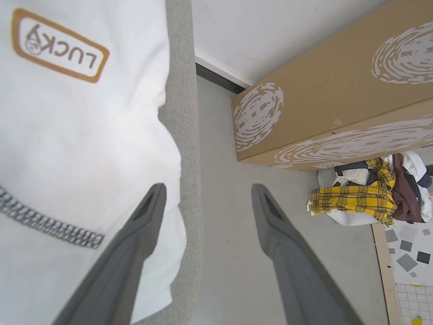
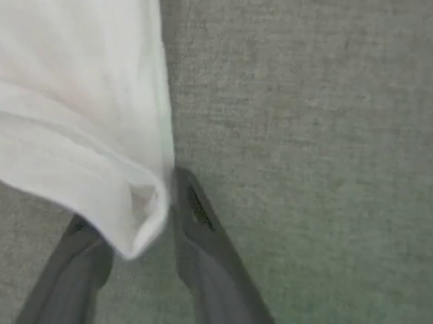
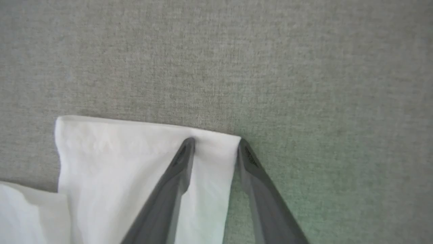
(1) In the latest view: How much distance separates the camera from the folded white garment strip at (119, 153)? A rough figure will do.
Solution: ~10 centimeters
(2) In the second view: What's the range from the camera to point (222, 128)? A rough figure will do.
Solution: ~10 centimeters
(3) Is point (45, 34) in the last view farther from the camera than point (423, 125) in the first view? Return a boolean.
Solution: False
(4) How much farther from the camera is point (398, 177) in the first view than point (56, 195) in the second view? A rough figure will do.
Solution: 76 centimeters
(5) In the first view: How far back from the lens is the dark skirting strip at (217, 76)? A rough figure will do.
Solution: ~73 centimeters
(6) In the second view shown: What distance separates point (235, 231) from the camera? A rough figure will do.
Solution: ~10 centimeters
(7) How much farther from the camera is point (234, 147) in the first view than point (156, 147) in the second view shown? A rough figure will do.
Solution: 64 centimeters
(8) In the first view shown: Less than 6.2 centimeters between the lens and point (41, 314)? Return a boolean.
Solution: False
